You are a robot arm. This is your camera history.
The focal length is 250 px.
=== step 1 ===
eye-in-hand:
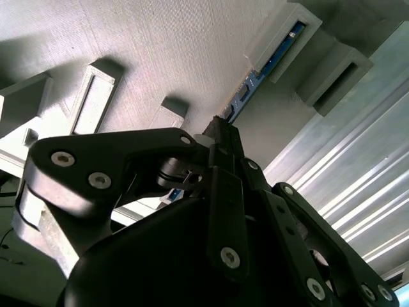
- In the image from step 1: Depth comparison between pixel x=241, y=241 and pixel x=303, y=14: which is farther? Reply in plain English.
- Pixel x=303, y=14 is the more distant one.
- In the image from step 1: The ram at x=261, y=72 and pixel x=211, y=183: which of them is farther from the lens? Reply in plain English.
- I think the ram at x=261, y=72.
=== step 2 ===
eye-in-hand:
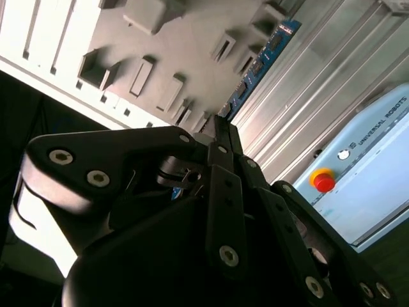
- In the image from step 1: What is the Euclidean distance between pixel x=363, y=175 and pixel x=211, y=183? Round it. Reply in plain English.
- Straight line: 0.16 m.
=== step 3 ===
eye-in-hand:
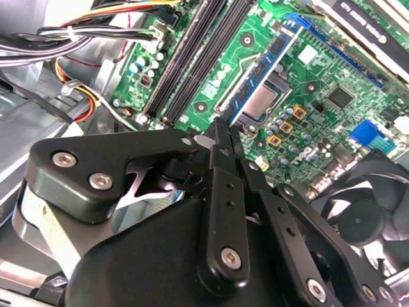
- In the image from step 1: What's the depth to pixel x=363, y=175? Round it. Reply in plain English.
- I'd say 0.20 m.
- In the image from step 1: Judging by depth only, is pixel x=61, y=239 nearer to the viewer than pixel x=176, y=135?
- Yes.
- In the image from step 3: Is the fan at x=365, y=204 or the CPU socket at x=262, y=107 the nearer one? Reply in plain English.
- The fan is closer.
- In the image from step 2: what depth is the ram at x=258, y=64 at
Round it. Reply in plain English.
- 0.16 m from the camera.
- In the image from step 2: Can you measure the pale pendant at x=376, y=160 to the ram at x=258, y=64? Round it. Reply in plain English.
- I'd say 0.33 m.
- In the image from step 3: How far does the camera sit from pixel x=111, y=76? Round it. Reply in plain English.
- It's 0.25 m away.
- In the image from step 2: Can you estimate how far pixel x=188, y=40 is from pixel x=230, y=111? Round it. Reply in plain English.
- Around 0.21 m, point to point.
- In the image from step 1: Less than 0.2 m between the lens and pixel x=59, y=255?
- Yes.
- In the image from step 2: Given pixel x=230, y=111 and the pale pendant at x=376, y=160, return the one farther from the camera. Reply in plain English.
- The pale pendant at x=376, y=160 is farther.
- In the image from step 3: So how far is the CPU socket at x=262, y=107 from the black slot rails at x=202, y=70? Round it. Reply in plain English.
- Close to 0.07 m.
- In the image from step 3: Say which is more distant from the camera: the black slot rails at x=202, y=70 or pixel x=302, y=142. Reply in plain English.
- My answer is pixel x=302, y=142.
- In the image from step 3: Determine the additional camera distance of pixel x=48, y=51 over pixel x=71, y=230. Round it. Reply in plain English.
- Estimated 0.11 m.
